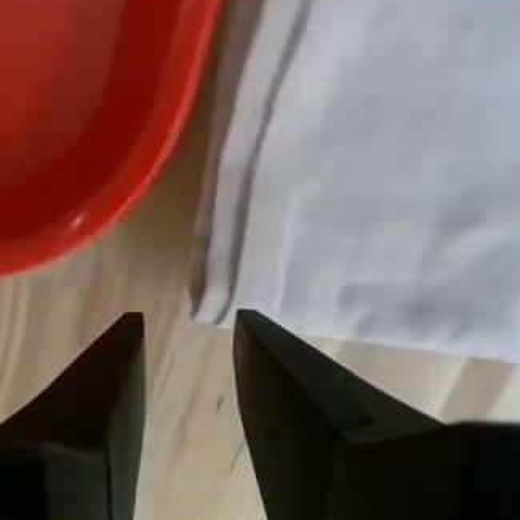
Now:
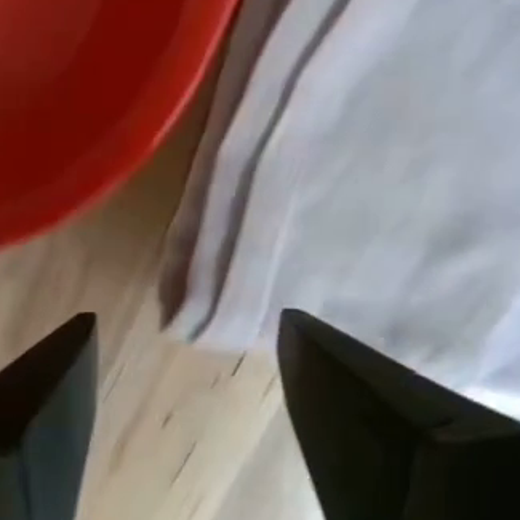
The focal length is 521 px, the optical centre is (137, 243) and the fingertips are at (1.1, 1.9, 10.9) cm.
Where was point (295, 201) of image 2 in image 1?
[294, 198]
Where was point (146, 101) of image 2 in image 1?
[148, 134]
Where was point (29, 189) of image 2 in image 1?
[71, 210]
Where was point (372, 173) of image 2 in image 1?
[364, 167]
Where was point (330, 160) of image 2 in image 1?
[320, 160]
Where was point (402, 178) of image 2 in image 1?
[393, 169]
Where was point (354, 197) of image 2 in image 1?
[350, 190]
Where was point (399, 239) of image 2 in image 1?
[403, 225]
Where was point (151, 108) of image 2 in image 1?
[150, 144]
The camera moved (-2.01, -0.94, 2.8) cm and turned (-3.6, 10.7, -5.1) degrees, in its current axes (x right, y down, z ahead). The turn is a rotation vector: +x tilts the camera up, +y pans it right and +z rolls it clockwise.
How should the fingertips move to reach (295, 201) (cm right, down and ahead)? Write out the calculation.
Same point in image 1: (294, 198)
Lens distortion: small
With the camera's turn undone = (294, 198) rotated by (3.6, -10.7, 5.1) degrees = (198, 177)
Disparity in x = 198 - 295 = -97 px
Pixels from centre = 198 - 137 = 61 px
Depth = (focal length × move right - pixels from centre × move ahead) / disparity = (521 × (-2.01) - 61 × 2.8) / (-97) = (-1047.21 - 170.8) / (-97) = -1218.01 / (-97) = 12.6 cm
Right of the camera = (x - centre x) × depth / focal length = (295 - 137) × 12.6 / 521 = 3.8 cm
Down from the camera = (y - centre y) × depth / focal length = (201 - 243) × 12.6 / 521 = -1.0 cm
From the fingertips = (right, down, depth) - fingertips = (3.8, -1.0, 12.6) - (1.1, 1.9, 10.9) = (2.7, -2.9, 1.7) cm
Would the fingertips close on that exact spot? no
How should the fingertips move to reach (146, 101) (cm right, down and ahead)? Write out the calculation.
Same point in image 1: (148, 134)
Lens distortion: small
With the camera's turn undone = (148, 134) rotated by (3.6, -10.7, 5.1) degrees = (61, 95)
Disparity in x = 61 - 146 = -85 px
Pixels from centre = 61 - 137 = -76 px
Depth = (focal length × move right - pixels from centre × move ahead) / disparity = (521 × (-2.01) - (-76) × 2.8) / (-85) = (-1047.21 - (-212.8)) / (-85) = -834.41 / (-85) = 9.8 cm
Right of the camera = (x - centre x) × depth / focal length = (146 - 137) × 9.8 / 521 = 0.2 cm
Down from the camera = (y - centre y) × depth / focal length = (101 - 243) × 9.8 / 521 = -2.7 cm
From the fingertips = (right, down, depth) - fingertips = (0.2, -2.7, 9.8) - (1.1, 1.9, 10.9) = (-0.9, -4.6, -1.1) cm
Would the fingertips close on that exact spot? no
